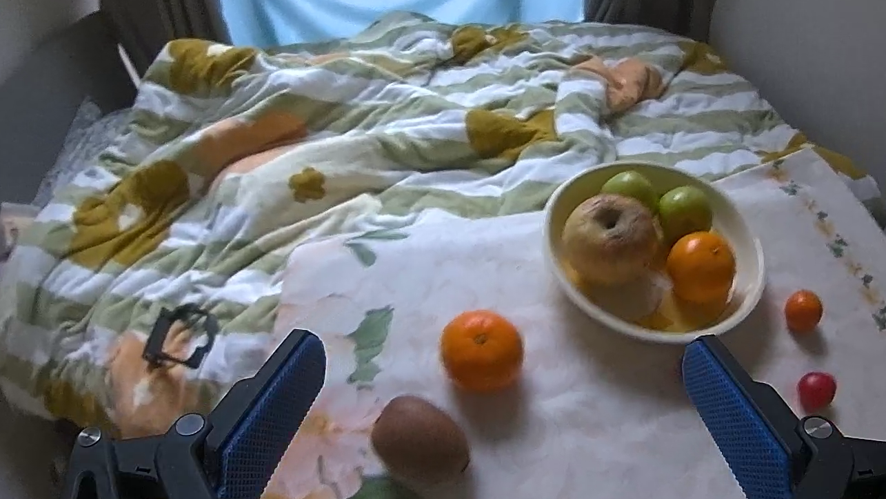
camera-nearest of the orange at (x=480, y=344) and the kiwi at (x=418, y=443): The kiwi
the flowered quilt at (x=246, y=153) distance from viewpoint: 28.8 in
the orange at (x=480, y=344) aperture needed: 2.1 in
